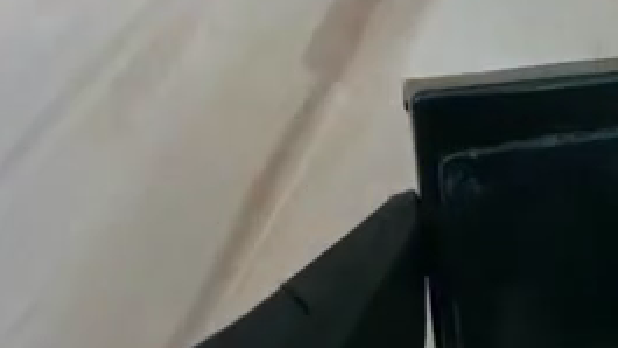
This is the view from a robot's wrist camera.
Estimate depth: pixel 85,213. 20.8 cm
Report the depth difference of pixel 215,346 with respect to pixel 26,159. -14.0 cm
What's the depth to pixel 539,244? 9.2 cm
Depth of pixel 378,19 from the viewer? 20.4 cm
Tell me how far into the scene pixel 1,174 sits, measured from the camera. 20.9 cm
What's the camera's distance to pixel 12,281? 20.9 cm
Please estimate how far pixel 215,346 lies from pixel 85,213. 14.7 cm
